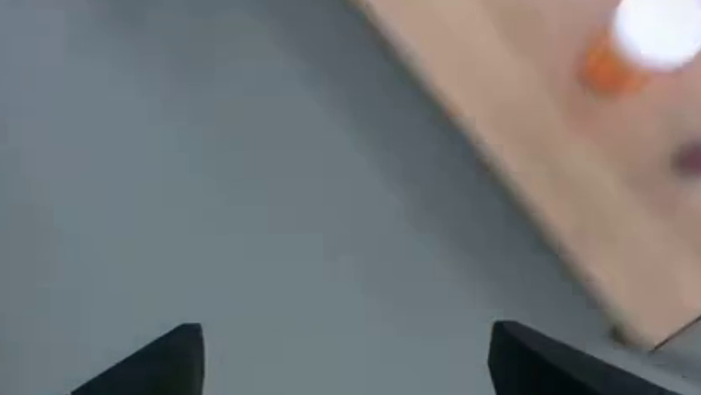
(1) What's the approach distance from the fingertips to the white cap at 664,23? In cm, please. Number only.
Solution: 19
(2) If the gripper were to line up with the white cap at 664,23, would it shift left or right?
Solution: right
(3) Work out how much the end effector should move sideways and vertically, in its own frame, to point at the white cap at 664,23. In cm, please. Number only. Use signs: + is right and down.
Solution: 16, -7
